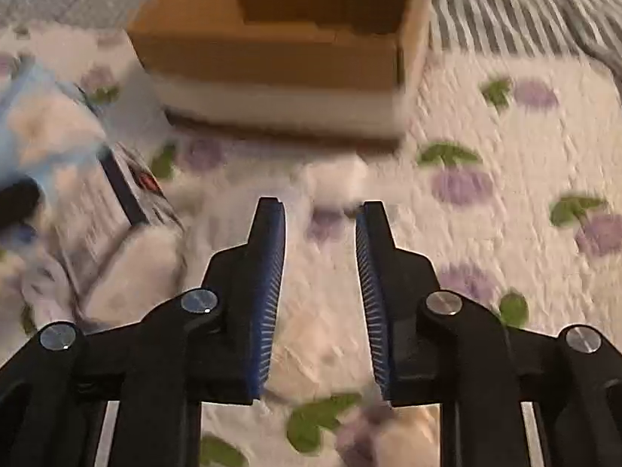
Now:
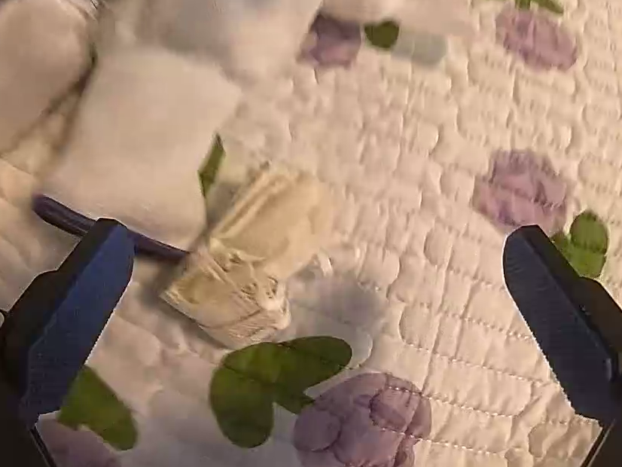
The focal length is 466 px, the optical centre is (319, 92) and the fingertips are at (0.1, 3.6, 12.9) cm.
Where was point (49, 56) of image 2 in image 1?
[159, 264]
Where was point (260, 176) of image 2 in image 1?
[294, 313]
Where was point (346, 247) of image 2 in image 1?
[349, 342]
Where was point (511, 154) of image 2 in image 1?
[450, 268]
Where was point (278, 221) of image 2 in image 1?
[309, 334]
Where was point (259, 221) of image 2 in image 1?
[299, 336]
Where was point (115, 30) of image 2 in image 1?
[195, 244]
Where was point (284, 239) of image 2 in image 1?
[314, 343]
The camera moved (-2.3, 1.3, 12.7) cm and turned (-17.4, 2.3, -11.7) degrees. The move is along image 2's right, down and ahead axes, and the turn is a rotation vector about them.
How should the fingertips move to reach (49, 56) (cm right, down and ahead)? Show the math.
Match in image 1: (159, 264)
Lens distortion: too large to triangulate
Depth by eye ≈ 14.3 cm
Right of the camera ≈ -9.5 cm
Down from the camera ≈ -1.3 cm
From the fingertips = (right, down, depth) - fingertips = (-9.5, -1.3, 14.3) - (0.1, 3.6, 12.9) = (-9.6, -4.9, 1.4) cm
Between the fingers? no
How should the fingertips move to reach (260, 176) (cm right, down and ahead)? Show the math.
Match in image 1: (294, 313)
Lens distortion: too large to triangulate
Depth by eye ≈ 14.0 cm
Right of the camera = (x - centre x) · depth / focal length = (260 - 319) · 14.0 / 466 = -1.8 cm
Down from the camera = (y - centre y) · depth / focal length = (176 - 92) · 14.0 / 466 = 2.5 cm
From the fingertips = (right, down, depth) - fingertips = (-1.8, 2.5, 14.0) - (0.1, 3.6, 12.9) = (-1.9, -1.1, 1.1) cm
Between the fingers? maybe
